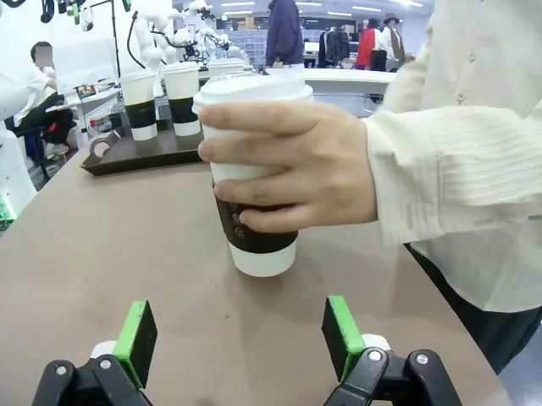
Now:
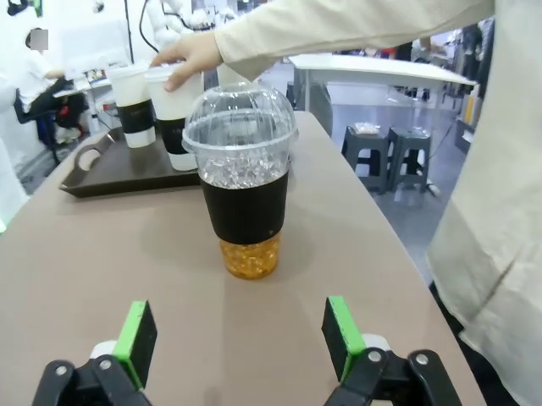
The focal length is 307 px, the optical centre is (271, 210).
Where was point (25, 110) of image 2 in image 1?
[16, 125]
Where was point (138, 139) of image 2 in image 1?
[143, 133]
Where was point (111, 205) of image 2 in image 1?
[127, 178]
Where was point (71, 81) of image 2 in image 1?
[62, 96]
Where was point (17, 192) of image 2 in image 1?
[28, 185]
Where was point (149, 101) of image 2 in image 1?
[153, 101]
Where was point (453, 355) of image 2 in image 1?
[399, 249]
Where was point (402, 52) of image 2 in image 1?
[378, 63]
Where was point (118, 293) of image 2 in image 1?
[142, 227]
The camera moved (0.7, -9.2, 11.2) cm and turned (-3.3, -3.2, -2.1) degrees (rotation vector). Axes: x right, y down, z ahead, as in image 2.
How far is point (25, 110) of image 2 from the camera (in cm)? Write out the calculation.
In image 1: (16, 125)
Lens distortion: too large to triangulate
Depth ≈ 202.9 cm
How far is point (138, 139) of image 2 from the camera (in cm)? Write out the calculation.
In image 1: (143, 133)
Lens distortion: too large to triangulate
Depth ≈ 57.3 cm
